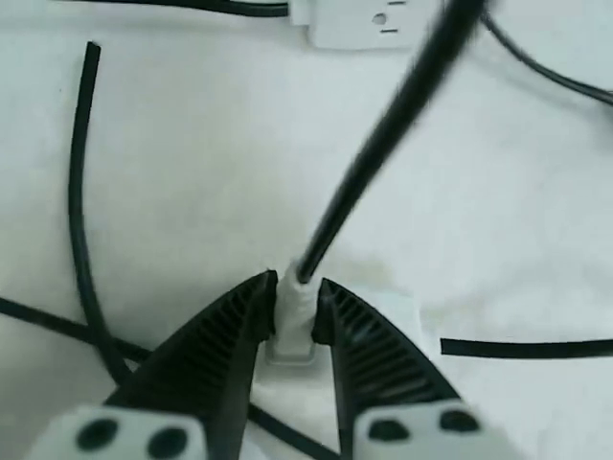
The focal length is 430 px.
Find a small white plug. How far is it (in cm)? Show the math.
Pixel: (290, 347)
Opposite edges: (274, 312), (314, 315)
Size in the image = √((314 − 274)² + (315 − 312)²) = 40 px
Real size ≈ 1.2 cm
Depth = focal length × real size / size in the image = 430 × 1.2 / 40 = 12.9 cm
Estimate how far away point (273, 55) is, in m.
0.177
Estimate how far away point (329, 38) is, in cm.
17.9
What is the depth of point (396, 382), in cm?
9.0
